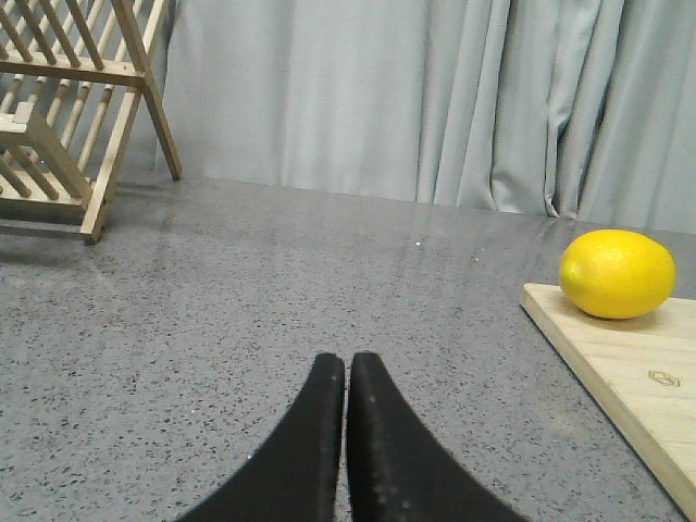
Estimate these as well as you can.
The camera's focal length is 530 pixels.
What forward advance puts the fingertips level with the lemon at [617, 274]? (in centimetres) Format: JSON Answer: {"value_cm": 23.5}
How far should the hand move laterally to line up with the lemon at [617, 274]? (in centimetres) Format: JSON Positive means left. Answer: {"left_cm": -18.6}
